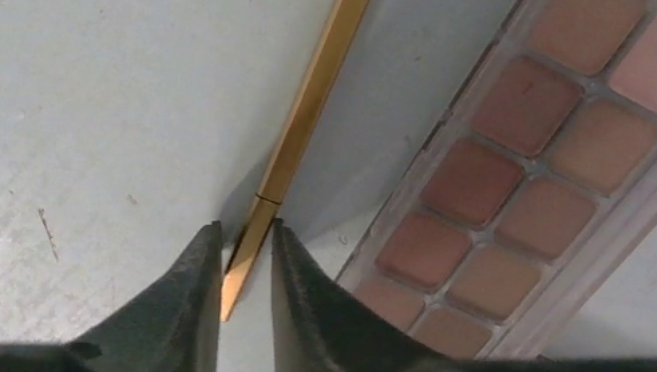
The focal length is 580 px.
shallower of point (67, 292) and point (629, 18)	point (629, 18)
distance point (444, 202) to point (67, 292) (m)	0.105
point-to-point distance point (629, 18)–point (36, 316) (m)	0.167
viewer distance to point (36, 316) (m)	0.159
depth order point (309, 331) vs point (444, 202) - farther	point (444, 202)
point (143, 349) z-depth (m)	0.071
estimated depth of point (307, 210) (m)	0.146
